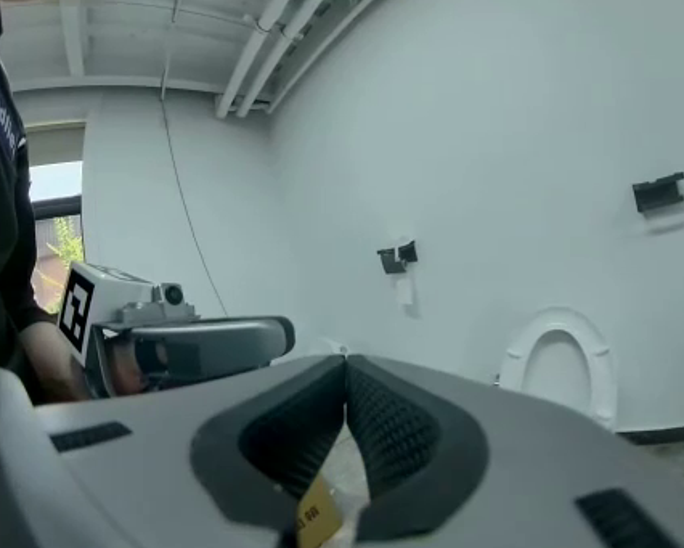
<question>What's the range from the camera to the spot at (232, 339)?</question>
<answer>approx. 0.133m</answer>
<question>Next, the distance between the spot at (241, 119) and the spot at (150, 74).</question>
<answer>approx. 0.832m</answer>
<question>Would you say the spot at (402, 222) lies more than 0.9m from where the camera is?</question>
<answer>yep</answer>
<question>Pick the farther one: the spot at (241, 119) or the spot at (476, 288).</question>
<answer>the spot at (241, 119)</answer>
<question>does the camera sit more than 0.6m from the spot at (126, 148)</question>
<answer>yep</answer>
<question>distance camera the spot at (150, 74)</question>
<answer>approx. 1.138m</answer>
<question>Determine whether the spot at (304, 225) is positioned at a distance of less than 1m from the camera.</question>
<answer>nope</answer>
